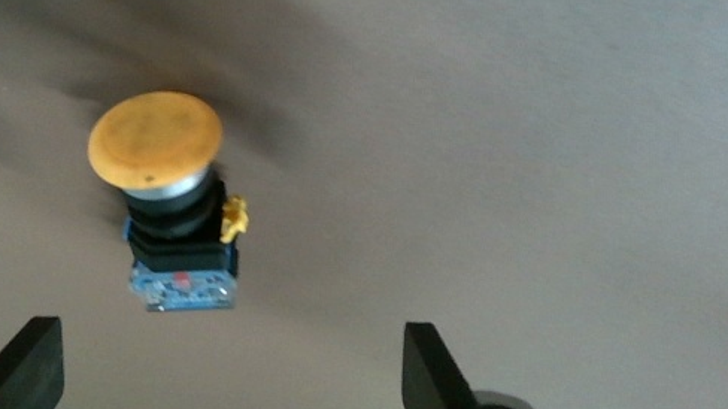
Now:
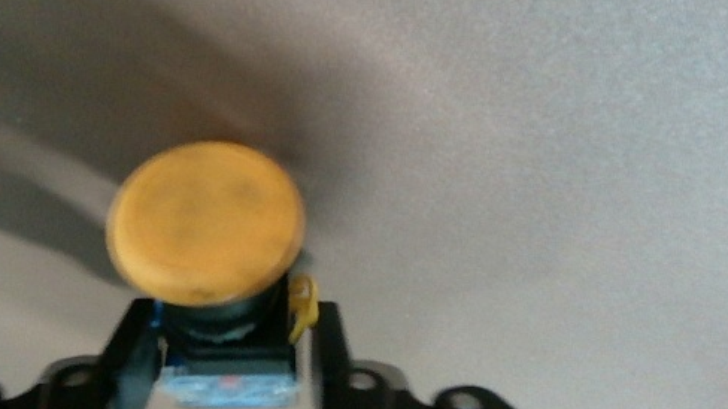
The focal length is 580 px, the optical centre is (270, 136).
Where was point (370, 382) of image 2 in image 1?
on the gripper
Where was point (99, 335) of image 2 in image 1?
[98, 271]
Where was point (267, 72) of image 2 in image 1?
[178, 29]
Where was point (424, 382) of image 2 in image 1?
[371, 300]
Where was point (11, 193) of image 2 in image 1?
[17, 144]
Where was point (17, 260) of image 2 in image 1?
[27, 203]
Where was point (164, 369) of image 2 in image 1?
[133, 271]
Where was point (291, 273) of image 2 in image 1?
[234, 198]
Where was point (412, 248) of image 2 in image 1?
[321, 166]
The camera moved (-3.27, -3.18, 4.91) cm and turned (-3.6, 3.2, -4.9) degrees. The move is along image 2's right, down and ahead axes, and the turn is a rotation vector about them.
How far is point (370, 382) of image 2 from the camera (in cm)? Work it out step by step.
Same point in image 1: it moves with the camera, so can't triangulate
Depth by eye ≈ 11.6 cm
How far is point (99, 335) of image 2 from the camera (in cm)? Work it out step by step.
Same point in image 1: (98, 271)
Lens distortion: small
Corrected for the turn = (98, 271) rotated by (3.6, -3.2, 4.9) degrees = (55, 219)
Shift in y = 219 − 335 = -116 px
Pixels from centre = 219 − 136 = 83 px
Depth = (focal length × move down − pixels from centre × move ahead) ÷ shift = (580 × (-3.18) − 83 × 4.91) ÷ (-116) = (-1844.4 − 407.53) ÷ (-116) = -2251.93 ÷ (-116) = 19.4 cm
